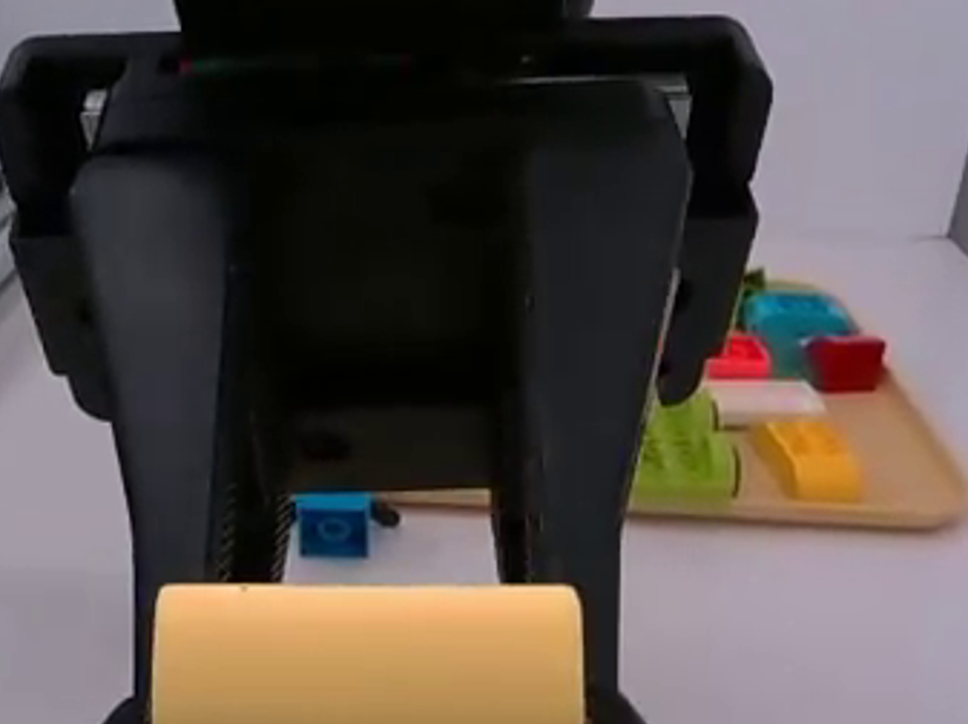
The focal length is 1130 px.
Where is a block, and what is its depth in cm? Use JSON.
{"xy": [814, 466], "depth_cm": 53.9}
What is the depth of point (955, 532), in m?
0.524
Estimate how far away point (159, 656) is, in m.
0.083
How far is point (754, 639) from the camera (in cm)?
45.9
